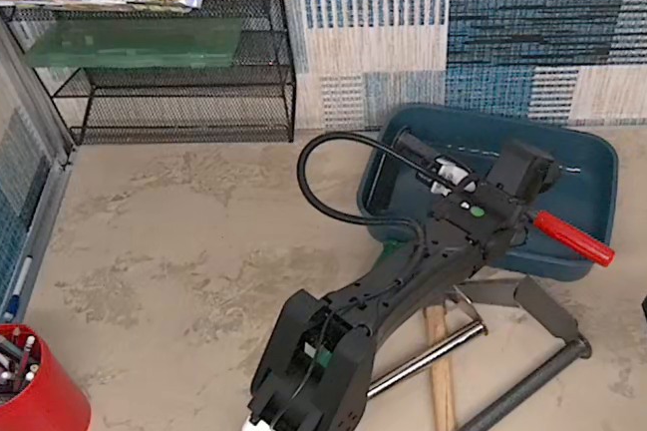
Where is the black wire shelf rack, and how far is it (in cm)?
(238, 103), 121.6 cm
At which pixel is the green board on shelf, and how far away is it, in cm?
(70, 41), 101.2 cm
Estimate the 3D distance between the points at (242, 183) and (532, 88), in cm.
48.5
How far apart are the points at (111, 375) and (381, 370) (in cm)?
34.7
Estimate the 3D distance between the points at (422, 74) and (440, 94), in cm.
5.3
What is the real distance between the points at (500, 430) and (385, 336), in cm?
29.3
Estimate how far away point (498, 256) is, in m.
0.819
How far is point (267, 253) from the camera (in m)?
1.089
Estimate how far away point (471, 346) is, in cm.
96.2
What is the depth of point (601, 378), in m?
0.966
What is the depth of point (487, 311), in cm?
102.7
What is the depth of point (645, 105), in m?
1.251
